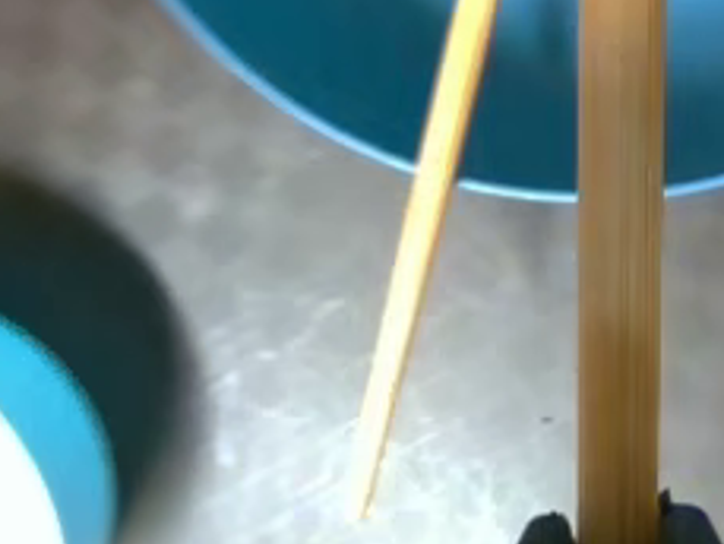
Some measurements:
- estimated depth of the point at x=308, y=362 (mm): 266
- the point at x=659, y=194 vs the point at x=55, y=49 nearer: point at x=659, y=194
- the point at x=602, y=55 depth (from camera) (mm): 78
